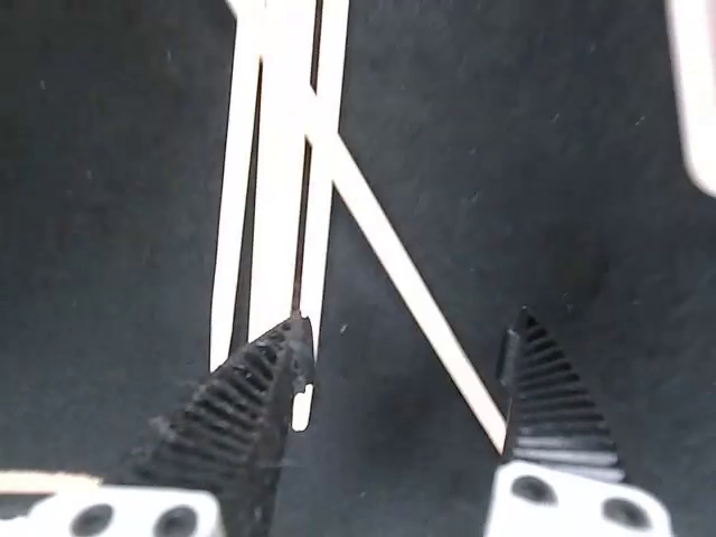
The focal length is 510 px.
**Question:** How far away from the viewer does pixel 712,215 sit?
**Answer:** Approx. 15.1 centimeters.

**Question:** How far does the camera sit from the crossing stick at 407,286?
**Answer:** Approx. 14.8 centimeters.

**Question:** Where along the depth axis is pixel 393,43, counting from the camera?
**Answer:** Approx. 12.7 centimeters.

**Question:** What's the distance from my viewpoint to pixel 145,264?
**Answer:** Approx. 13.9 centimeters.

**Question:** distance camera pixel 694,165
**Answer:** Approx. 14.3 centimeters.

